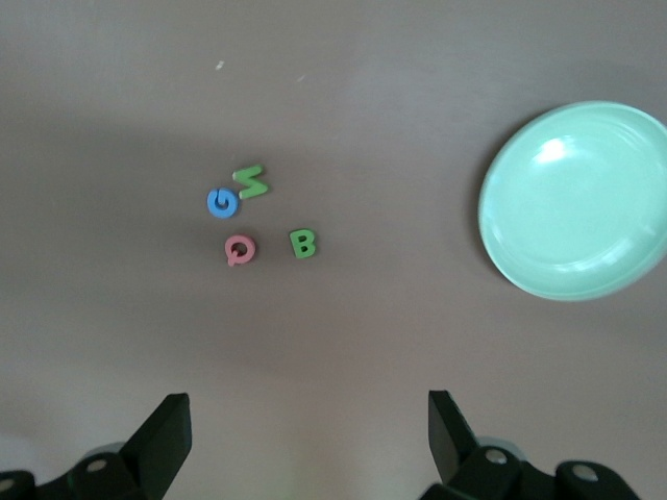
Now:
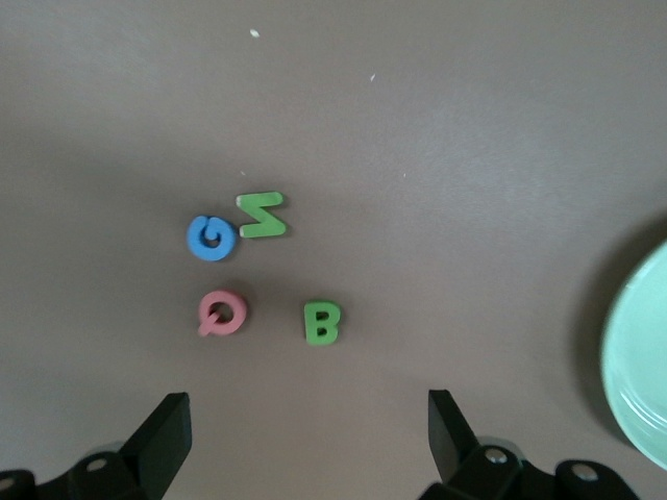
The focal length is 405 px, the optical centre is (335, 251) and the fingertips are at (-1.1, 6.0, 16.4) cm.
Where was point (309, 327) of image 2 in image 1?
[295, 247]
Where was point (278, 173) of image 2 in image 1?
[256, 152]
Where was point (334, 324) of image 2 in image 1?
[311, 242]
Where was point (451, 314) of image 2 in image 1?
[386, 222]
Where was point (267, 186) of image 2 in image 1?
[250, 162]
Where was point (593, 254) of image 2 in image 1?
[470, 163]
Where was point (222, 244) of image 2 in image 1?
[230, 205]
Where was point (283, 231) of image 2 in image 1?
[266, 190]
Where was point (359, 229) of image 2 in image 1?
[315, 179]
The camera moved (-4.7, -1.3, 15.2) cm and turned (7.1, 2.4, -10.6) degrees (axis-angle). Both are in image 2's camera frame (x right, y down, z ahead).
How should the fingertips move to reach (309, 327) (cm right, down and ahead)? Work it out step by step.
In image 1: (295, 247)
Lens distortion: small
Without the rotation = (295, 247) rotated by (-7.1, -2.4, 10.6) degrees = (274, 288)
Shift in y = 288 − 327 = -39 px
Pixels from centre = 288 − 251 = 37 px
Depth = (focal length × move down − pixels from centre × move ahead) / shift = (405 × (-1.3) − 37 × 15.2) / (-39) = (-526.5 − 562.4) / (-39) = -1088.9 / (-39) = 27.9 cm
Right of the camera = (x − centre x) × depth / focal length = (309 − 335) × 27.9 / 405 = -1.8 cm
Down from the camera = (y − centre y) × depth / focal length = (327 − 251) × 27.9 / 405 = 5.2 cm
From the fingertips = (right, down, depth) − fingertips = (-1.8, 5.2, 27.9) − (-1.1, 6.0, 16.4) = (-0.7, -0.8, 11.5) cm
Between the fingers? no
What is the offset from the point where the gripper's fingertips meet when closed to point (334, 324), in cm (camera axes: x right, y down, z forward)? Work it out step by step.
In image 1: (311, 242)
Lens distortion: small
Without the rotation = (311, 242) rotated by (-7.1, -2.4, 10.6) degrees = (291, 286)
Shift in x = 291 − 334 = -43 px
Pixels from centre = 291 − 335 = -44 px
Depth = (focal length × move right − pixels from centre × move ahead) / shift = (405 × (-4.7) − (-44) × 15.2) / (-43) = (-1903.5 − (-668.8)) / (-43) = -1234.7 / (-43) = 28.7 cm
Right of the camera = (x − centre x) × depth / focal length = (334 − 335) × 28.7 / 405 = -0.1 cm
Down from the camera = (y − centre y) × depth / focal length = (324 − 251) × 28.7 / 405 = 5.2 cm
From the fingertips = (right, down, depth) − fingertips = (-0.1, 5.2, 28.7) − (-1.1, 6.0, 16.4) = (1.0, -0.8, 12.3) cm
Between the fingers? no
